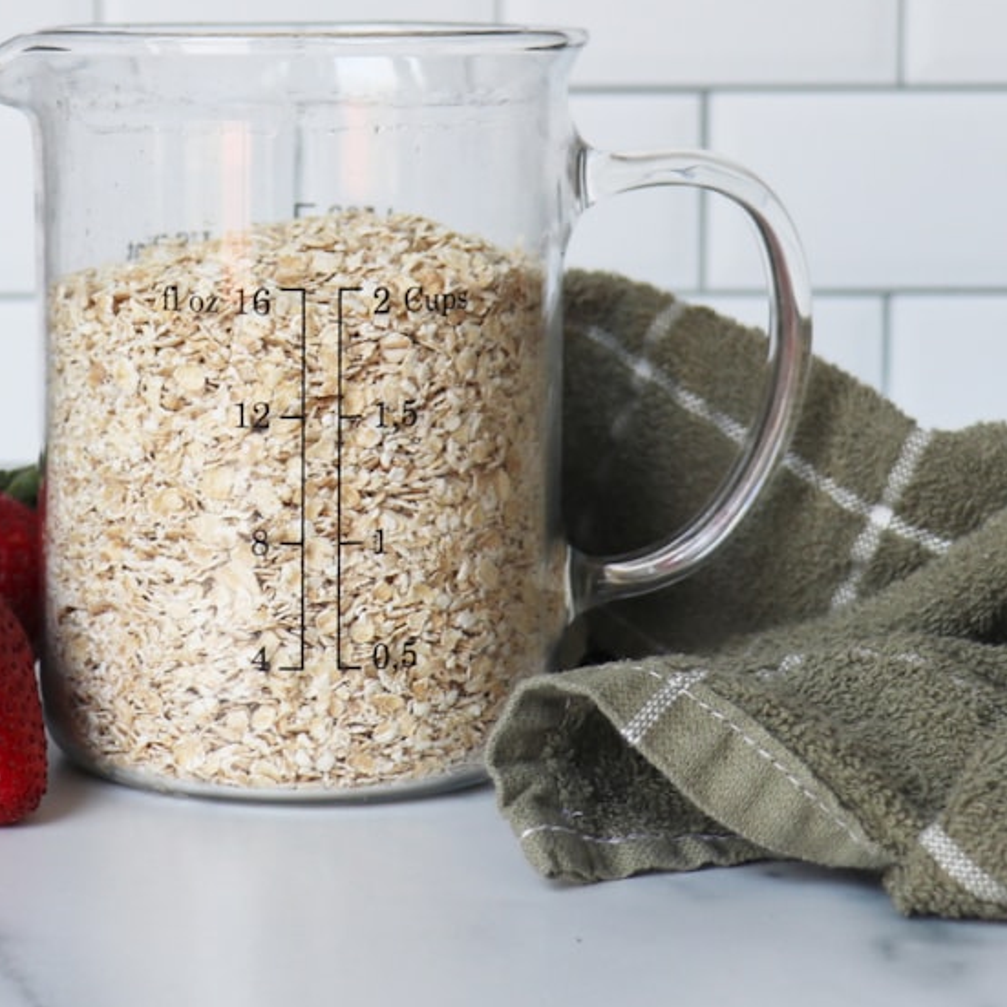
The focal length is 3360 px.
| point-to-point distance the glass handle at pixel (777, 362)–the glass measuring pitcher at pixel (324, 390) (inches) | 4 |
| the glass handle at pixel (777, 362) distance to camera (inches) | 24 |
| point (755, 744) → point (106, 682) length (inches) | 5 |
